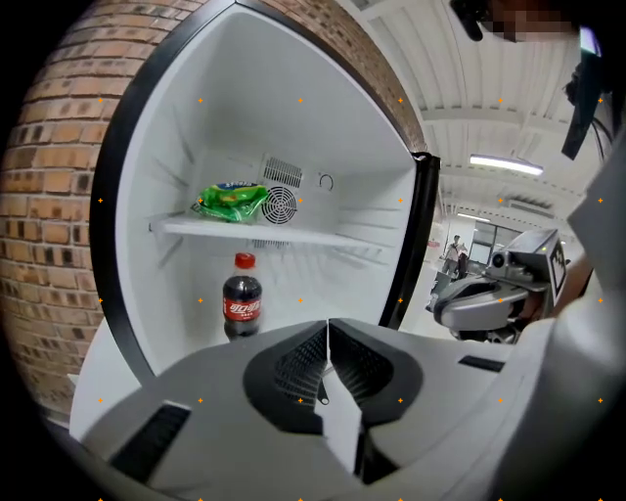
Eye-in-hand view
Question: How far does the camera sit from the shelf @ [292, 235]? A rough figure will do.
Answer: That's 167mm.

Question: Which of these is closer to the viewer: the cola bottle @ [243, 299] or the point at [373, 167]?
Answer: The closer one is the cola bottle @ [243, 299].

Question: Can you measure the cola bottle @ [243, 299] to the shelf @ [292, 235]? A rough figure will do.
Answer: Somewhere around 120mm.

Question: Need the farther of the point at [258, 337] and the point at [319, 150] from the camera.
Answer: I think the point at [319, 150].

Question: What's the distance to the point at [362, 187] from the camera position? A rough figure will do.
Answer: It's about 355mm away.

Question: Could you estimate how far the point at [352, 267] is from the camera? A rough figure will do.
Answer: Approximately 369mm.

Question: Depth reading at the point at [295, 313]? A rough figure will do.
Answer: The depth is 398mm.

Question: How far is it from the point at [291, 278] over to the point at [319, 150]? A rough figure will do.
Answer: About 316mm apart.

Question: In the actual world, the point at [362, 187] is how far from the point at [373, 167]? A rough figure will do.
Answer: About 56mm.

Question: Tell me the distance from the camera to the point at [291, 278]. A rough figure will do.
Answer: 379mm from the camera.

